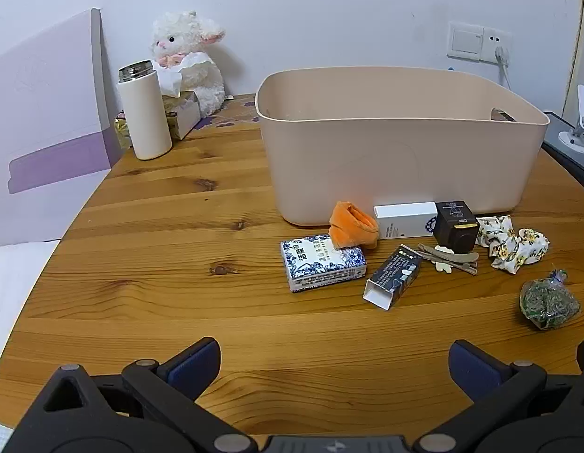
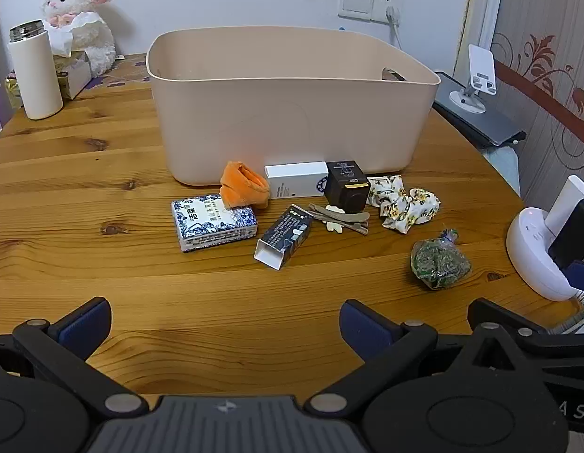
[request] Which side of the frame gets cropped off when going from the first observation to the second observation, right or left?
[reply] left
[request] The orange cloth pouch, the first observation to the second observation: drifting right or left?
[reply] left
